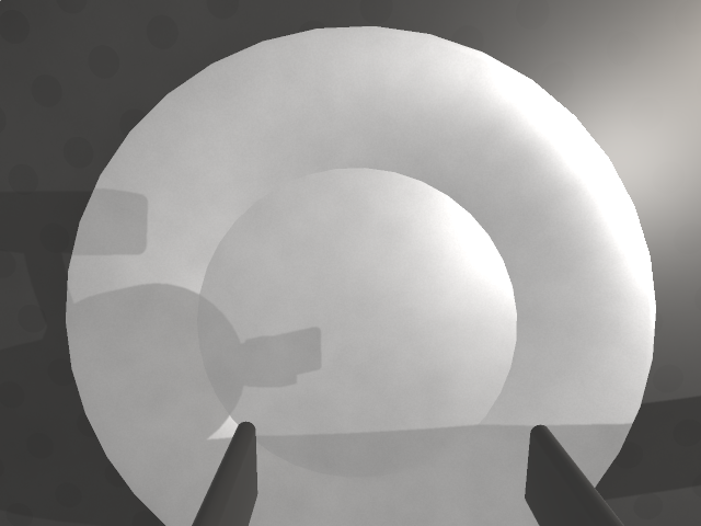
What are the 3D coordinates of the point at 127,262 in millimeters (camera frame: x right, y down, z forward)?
(-102, 0, 210)

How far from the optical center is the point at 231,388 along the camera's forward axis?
22.7 centimetres

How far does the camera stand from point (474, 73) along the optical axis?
190 mm

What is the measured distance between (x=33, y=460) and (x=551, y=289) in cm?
27.6

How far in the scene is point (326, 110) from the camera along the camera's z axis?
0.199 m

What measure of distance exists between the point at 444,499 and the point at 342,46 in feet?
0.705

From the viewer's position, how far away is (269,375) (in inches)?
8.86

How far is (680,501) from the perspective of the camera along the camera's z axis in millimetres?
232

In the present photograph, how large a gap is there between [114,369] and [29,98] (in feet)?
0.435

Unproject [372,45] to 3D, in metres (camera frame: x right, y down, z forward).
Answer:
(0.009, -0.090, 0.189)

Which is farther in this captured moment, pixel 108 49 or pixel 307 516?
pixel 307 516

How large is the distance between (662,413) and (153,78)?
0.291 meters

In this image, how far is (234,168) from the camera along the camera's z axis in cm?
20.6

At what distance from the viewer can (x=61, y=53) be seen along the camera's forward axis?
209 millimetres

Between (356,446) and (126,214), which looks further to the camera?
(356,446)

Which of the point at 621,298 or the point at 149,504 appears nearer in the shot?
the point at 621,298

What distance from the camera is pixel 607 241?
0.655ft
